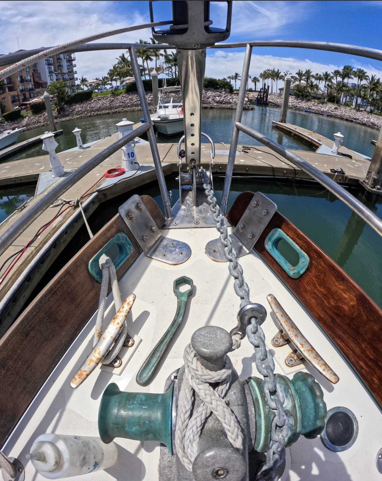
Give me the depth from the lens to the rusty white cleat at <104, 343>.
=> 614 mm
